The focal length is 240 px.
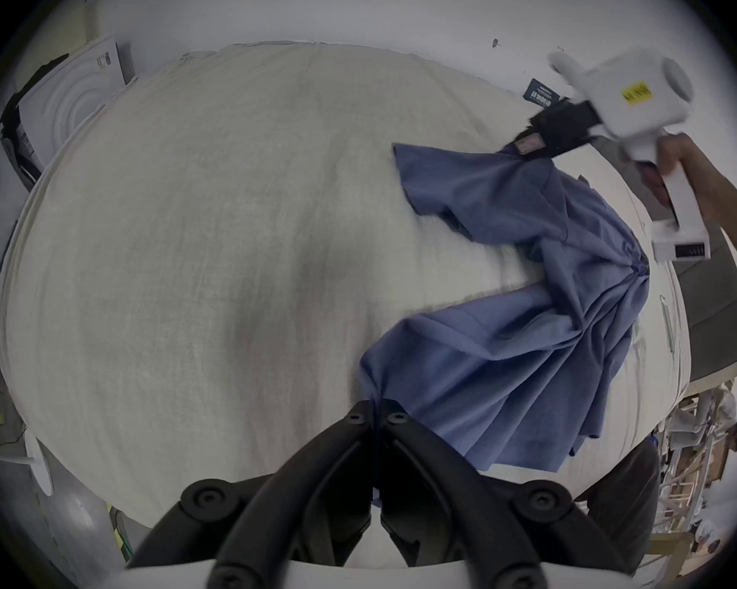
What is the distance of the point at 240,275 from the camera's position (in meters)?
0.136

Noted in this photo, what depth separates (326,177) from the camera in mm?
176

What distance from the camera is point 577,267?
7.85 inches

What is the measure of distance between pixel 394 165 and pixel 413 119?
11.6cm

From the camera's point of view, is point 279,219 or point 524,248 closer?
point 279,219

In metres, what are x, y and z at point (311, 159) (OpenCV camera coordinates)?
(-0.050, -0.118, 0.182)

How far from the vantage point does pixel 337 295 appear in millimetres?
142

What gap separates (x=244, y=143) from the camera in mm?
182

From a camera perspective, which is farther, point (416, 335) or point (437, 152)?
point (437, 152)

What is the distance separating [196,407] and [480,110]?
54.4 cm

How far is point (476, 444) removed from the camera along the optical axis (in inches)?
5.43

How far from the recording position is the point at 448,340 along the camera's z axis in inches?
5.40

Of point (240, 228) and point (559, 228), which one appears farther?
point (559, 228)

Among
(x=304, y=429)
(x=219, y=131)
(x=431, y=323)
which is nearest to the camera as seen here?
(x=304, y=429)

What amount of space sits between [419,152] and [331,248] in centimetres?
14.1

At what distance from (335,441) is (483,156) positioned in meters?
0.288

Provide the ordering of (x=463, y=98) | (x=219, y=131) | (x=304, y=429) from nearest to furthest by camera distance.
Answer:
(x=304, y=429) < (x=219, y=131) < (x=463, y=98)

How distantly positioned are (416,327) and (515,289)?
0.110 meters

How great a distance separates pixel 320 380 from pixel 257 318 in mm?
52

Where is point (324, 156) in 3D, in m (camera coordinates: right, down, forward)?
(-0.039, -0.122, 0.186)

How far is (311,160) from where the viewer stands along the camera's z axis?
182 mm

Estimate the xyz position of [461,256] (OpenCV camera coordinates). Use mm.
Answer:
(73, -31, 176)

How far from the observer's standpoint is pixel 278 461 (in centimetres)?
10.3
